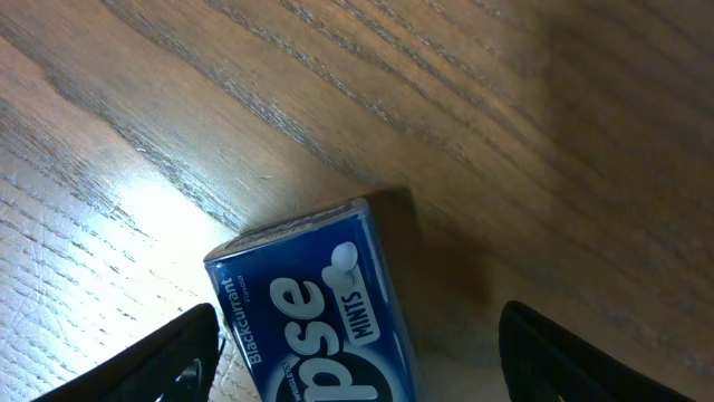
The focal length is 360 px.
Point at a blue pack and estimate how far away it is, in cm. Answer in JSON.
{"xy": [298, 274], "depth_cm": 7.9}
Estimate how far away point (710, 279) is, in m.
0.104
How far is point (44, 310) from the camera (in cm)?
10.5
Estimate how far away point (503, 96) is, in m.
0.098
